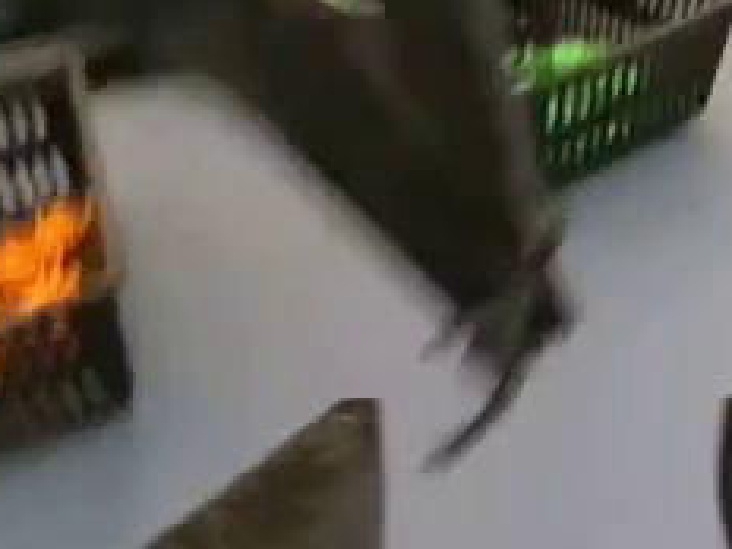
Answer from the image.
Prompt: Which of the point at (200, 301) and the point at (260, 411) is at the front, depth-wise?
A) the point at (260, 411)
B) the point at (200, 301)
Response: A)

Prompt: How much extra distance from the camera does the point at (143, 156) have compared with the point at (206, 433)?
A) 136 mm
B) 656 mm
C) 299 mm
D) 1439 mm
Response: A)

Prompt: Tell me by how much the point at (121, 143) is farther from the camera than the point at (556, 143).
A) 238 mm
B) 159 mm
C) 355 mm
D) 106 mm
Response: D)

